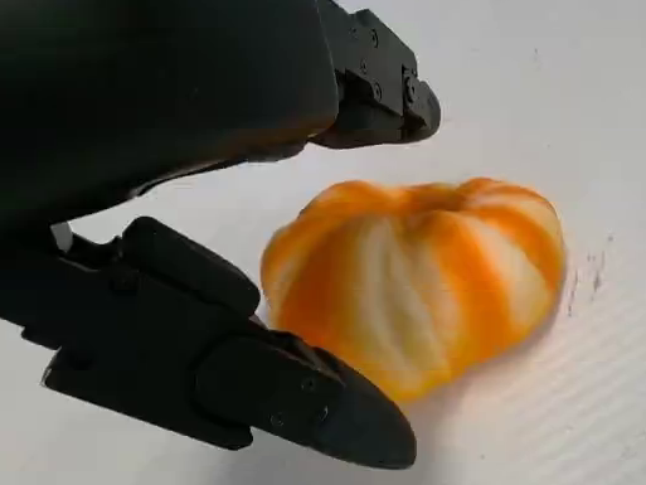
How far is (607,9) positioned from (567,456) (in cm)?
28.0

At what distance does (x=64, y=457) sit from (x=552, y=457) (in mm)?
193

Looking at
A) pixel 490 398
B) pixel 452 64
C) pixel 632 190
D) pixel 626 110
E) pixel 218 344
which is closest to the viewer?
pixel 218 344

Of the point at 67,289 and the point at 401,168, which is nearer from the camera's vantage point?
the point at 67,289

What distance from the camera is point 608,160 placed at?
215mm

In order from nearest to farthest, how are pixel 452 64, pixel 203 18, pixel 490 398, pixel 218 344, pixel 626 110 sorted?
pixel 203 18 → pixel 218 344 → pixel 490 398 → pixel 626 110 → pixel 452 64

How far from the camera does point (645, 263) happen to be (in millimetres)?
173

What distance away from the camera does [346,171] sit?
0.28 m

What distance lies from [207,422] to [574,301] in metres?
0.14

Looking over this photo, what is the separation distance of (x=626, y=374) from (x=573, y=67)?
0.19 m

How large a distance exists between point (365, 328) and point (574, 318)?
0.262 feet

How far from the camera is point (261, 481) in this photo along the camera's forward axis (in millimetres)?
170

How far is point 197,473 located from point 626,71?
279mm

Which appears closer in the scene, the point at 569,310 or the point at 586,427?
the point at 586,427

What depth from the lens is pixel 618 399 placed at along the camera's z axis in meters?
0.14

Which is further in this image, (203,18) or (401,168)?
(401,168)

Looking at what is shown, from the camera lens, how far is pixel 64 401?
0.778 ft

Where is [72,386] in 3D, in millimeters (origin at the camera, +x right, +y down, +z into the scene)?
(-39, 23, 79)

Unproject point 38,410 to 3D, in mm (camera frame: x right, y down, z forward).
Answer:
(-136, 81, 240)

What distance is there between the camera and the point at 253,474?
0.570ft

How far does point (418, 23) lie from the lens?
1.247 feet

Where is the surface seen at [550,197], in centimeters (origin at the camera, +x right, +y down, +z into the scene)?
(10.0, -2.0, 21.2)

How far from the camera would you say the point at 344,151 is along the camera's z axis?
301 millimetres
